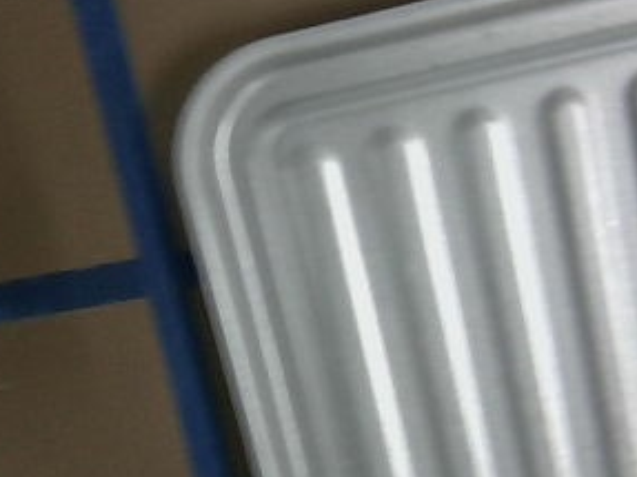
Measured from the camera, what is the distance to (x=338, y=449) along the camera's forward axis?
0.271m

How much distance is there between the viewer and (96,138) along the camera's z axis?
25.5 centimetres

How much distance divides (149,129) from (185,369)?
6.4 centimetres

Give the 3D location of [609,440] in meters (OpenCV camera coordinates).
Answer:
(0.075, 0.053, 0.275)

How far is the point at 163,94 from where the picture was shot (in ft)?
0.829

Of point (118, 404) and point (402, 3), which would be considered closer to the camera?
point (402, 3)

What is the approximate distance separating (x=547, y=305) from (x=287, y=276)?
6.6cm

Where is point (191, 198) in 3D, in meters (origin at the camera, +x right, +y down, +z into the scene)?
(-0.030, -0.010, 0.247)

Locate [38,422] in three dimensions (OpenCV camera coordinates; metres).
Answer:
(-0.075, 0.049, 0.273)

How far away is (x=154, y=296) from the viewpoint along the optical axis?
0.265 m

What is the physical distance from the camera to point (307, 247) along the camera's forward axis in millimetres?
257

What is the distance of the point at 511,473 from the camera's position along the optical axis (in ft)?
0.905

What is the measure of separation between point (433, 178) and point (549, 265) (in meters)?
0.037

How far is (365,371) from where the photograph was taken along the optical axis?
0.873 ft

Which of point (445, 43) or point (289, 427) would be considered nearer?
point (445, 43)

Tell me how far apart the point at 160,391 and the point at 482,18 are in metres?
0.125

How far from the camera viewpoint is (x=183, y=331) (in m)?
0.267

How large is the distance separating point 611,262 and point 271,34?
0.102 m

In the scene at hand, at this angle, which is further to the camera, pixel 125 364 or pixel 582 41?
pixel 125 364

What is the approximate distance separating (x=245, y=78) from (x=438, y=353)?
0.281ft

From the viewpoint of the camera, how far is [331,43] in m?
0.242
